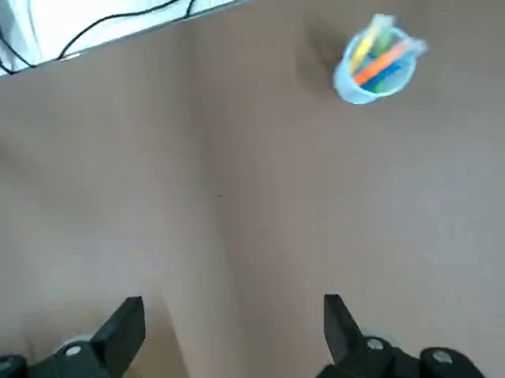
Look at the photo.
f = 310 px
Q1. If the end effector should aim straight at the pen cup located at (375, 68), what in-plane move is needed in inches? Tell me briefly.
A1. 6.9 inches to the right and 7.5 inches up.

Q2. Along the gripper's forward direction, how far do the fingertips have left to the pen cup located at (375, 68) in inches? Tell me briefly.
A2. 11.2 inches in the pointing direction.

